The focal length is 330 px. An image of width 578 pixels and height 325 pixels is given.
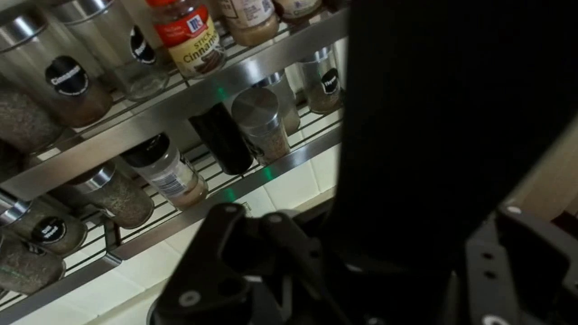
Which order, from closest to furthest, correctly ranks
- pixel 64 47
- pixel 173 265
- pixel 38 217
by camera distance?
pixel 64 47, pixel 38 217, pixel 173 265

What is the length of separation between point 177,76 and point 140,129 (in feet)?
0.19

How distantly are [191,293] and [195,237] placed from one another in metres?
0.03

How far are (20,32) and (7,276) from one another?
0.734 feet

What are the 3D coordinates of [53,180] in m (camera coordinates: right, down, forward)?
(-0.183, 0.013, 0.254)

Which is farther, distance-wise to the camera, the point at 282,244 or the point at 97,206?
the point at 97,206

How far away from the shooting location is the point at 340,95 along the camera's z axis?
1.252 ft

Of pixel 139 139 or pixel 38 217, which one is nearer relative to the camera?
pixel 139 139

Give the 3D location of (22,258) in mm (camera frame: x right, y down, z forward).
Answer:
(-250, 89, 308)

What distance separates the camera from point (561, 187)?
57.56 inches

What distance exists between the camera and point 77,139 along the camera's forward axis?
0.891ft

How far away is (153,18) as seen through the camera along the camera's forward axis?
9.82 inches

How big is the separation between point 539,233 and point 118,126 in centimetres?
26.3

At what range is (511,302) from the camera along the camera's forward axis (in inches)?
2.97

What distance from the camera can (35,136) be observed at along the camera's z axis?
0.868 feet

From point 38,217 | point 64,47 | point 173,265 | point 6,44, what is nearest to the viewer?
point 6,44

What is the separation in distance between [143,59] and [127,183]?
0.13 metres

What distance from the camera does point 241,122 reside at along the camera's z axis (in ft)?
0.97

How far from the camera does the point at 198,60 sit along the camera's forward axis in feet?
0.88

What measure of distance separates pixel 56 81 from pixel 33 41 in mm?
30

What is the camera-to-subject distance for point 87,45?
24.8 cm

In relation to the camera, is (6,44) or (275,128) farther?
(275,128)

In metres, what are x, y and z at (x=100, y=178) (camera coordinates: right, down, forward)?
(-0.172, 0.013, 0.298)
